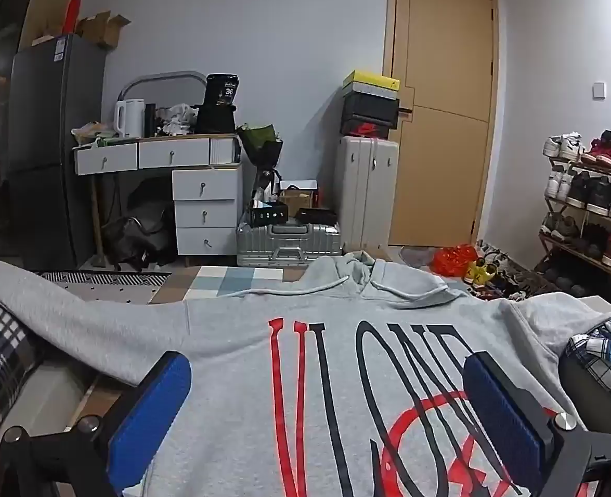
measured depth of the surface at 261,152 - 5.1 ft.
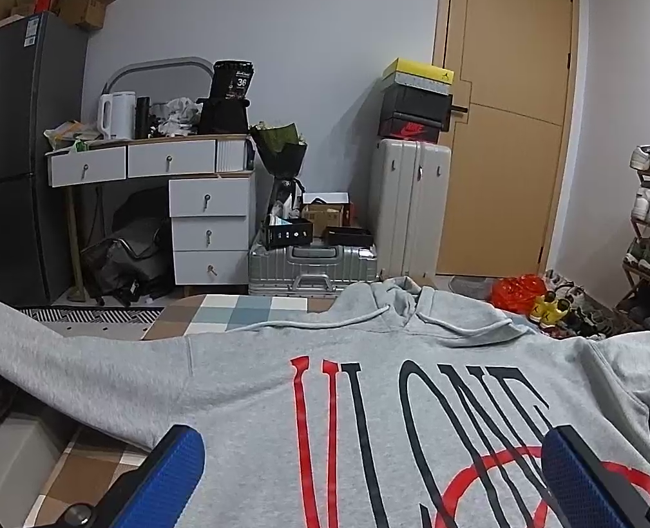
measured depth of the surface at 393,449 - 1.0 ft.
